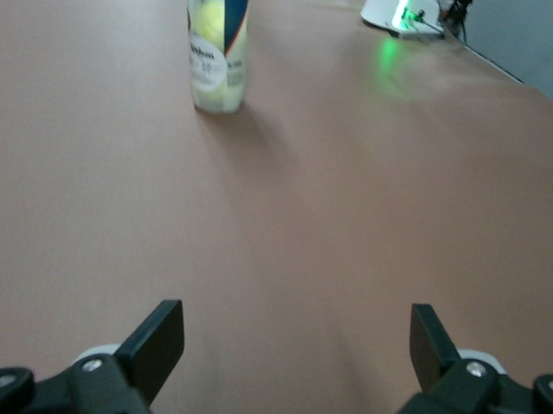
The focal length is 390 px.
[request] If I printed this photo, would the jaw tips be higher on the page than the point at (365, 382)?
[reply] Yes.
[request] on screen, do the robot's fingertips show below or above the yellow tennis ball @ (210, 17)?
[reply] The robot's fingertips appear below the yellow tennis ball @ (210, 17) in the picture.
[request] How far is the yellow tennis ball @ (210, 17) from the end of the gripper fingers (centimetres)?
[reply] About 39.8cm straight-line.
